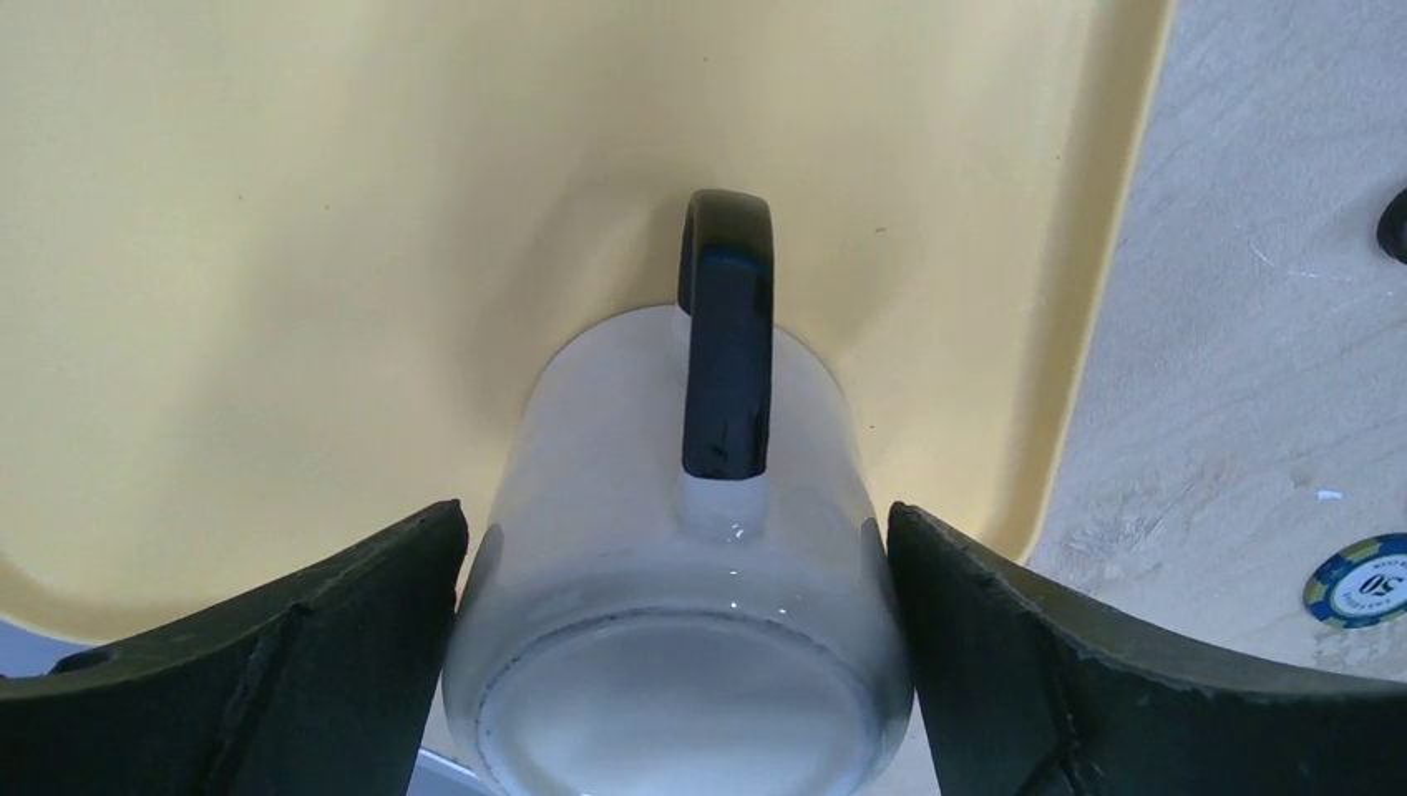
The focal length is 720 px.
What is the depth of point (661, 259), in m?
0.164
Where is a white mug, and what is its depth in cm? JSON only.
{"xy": [681, 548], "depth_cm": 10.3}
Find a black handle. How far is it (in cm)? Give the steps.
Location: (725, 330)
Opposite edges: (691, 334), (772, 334)
Size in pixels = 772 - 691 = 81 px
Actual size ≈ 1.2 cm
Distance = focal length · actual size / size in pixels = 720 · 1.2 / 81 = 10.7 cm
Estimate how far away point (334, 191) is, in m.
0.155
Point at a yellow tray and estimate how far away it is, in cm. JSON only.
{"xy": [332, 251], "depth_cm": 16.2}
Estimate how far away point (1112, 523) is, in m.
0.212
